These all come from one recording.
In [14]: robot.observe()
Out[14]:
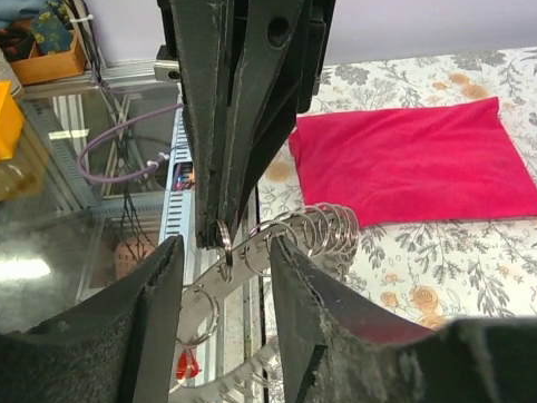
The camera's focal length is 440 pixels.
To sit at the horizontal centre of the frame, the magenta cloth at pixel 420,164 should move left.
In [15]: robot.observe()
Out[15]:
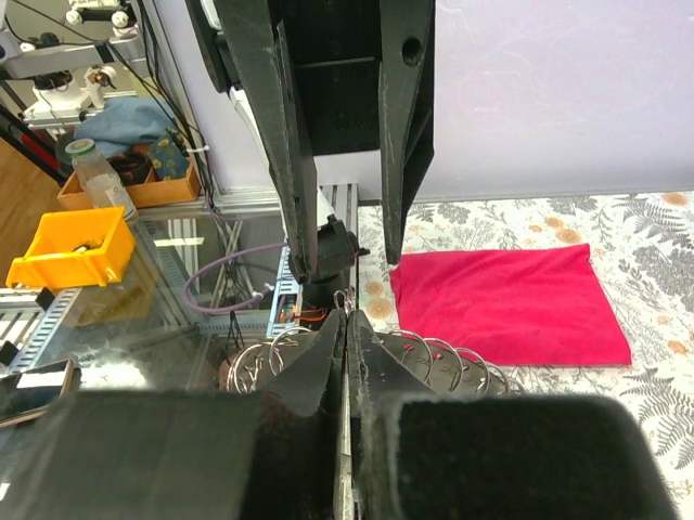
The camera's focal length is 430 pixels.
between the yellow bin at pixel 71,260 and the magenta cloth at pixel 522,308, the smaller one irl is the yellow bin.
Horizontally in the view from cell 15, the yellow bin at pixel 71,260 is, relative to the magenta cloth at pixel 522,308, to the left.
